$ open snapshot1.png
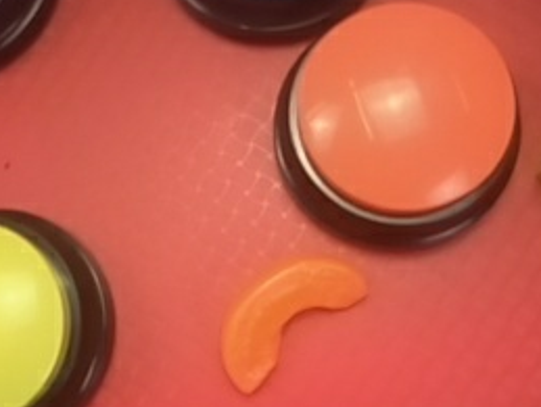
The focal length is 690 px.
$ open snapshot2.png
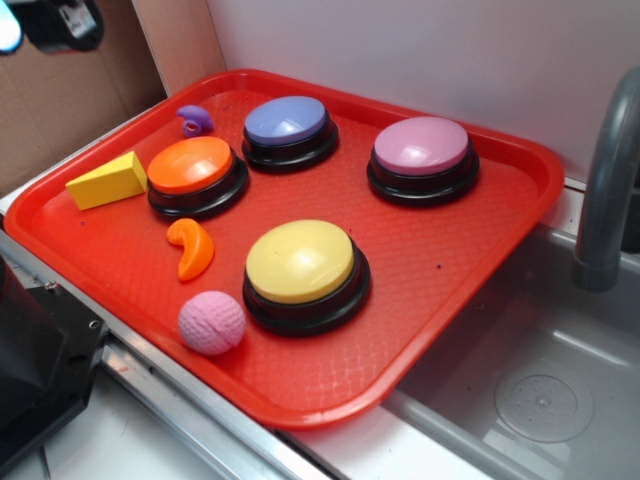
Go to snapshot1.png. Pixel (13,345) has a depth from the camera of 22.1 centimetres.
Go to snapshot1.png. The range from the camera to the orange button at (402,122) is 23.7 centimetres.
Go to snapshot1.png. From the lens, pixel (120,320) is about 25.3 centimetres away.
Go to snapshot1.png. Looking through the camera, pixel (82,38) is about 28.1 centimetres away.
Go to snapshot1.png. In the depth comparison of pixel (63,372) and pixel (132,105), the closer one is pixel (63,372).
